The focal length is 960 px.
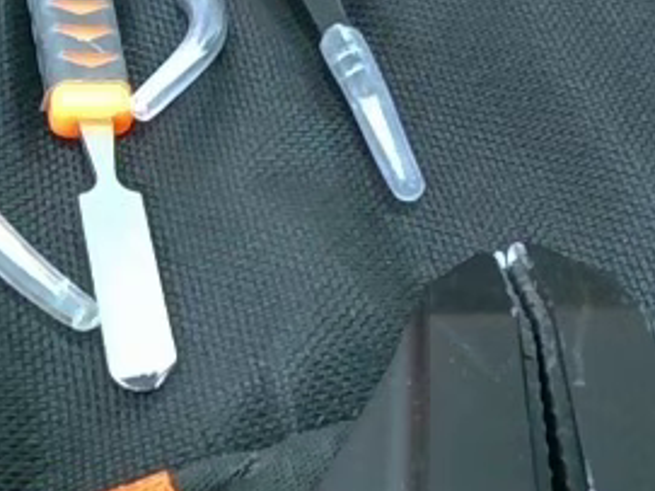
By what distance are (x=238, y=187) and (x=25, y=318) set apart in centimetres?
2.7

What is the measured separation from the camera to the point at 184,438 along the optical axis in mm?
98

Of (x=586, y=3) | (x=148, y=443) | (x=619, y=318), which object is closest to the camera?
(x=619, y=318)

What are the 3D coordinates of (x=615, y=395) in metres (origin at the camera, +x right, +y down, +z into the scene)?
(0.021, 0.011, 0.070)

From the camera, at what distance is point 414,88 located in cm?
11.9

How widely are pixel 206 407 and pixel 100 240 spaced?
23mm

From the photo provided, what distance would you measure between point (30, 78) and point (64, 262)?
0.026m

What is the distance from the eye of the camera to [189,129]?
0.117 m

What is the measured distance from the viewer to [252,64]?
12.3 cm

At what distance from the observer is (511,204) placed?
0.360 ft

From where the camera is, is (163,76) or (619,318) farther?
(163,76)

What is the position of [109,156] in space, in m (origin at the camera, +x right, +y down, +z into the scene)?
(-0.025, -0.010, 0.113)

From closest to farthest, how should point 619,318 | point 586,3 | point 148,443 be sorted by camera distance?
point 619,318 → point 148,443 → point 586,3

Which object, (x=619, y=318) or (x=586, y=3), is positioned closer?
(x=619, y=318)

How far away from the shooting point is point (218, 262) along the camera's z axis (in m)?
0.108

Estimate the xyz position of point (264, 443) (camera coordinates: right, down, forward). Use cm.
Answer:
(-0.6, 1.9, 9.6)

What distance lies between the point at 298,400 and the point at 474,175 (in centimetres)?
3.4

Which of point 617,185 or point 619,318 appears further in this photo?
point 617,185

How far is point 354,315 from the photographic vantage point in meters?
0.103

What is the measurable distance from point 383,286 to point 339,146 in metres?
0.021

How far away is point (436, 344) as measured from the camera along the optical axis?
0.075 metres

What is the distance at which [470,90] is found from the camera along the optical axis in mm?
117
